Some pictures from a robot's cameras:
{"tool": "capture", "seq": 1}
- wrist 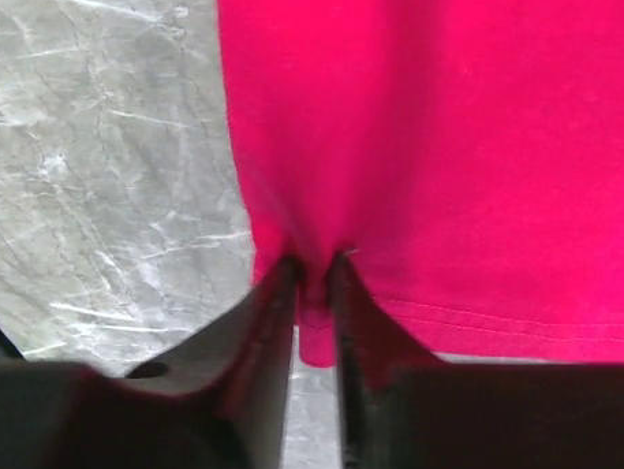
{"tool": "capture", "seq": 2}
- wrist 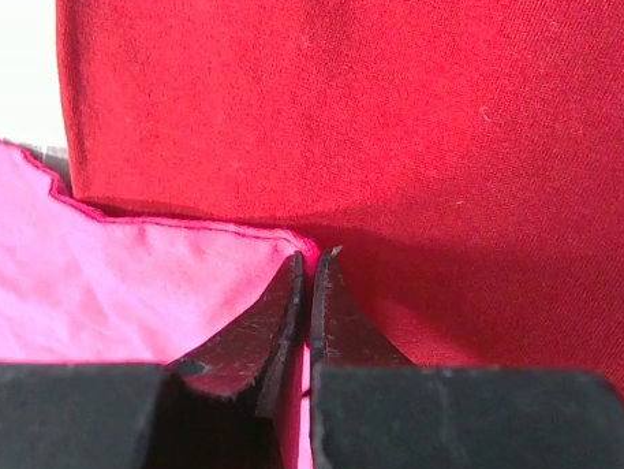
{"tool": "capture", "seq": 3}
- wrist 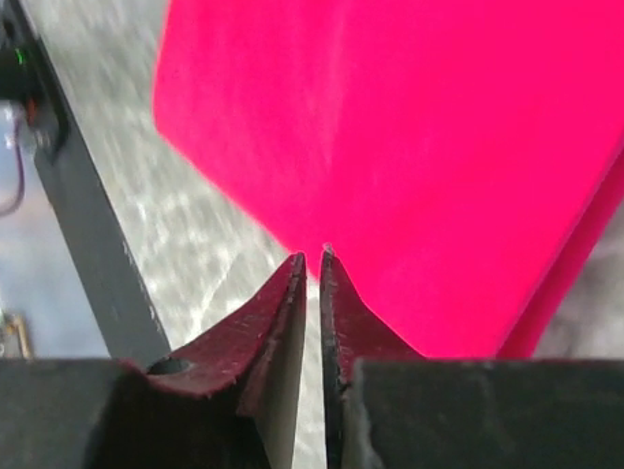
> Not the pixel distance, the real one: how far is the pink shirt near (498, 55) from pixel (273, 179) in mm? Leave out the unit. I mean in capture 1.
58
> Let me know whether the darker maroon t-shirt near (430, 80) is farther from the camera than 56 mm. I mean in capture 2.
yes
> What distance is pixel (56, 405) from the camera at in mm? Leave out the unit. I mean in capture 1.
33
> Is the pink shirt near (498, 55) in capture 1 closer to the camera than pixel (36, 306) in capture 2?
yes
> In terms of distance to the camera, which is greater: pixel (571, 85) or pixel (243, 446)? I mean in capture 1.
pixel (571, 85)
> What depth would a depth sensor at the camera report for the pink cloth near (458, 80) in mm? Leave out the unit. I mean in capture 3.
174
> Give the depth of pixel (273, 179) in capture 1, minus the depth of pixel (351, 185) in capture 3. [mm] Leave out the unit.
-87
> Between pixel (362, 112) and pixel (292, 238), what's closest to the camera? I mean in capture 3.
pixel (362, 112)
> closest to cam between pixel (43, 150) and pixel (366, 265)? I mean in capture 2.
pixel (366, 265)
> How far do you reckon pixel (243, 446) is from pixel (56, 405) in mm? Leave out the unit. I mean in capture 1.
42
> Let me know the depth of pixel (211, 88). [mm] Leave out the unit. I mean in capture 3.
286
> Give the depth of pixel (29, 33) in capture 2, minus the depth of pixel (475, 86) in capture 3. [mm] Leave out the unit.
58
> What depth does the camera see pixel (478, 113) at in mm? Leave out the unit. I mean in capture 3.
170
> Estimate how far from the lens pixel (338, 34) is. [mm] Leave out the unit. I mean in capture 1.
105
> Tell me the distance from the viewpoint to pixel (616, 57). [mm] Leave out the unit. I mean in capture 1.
104
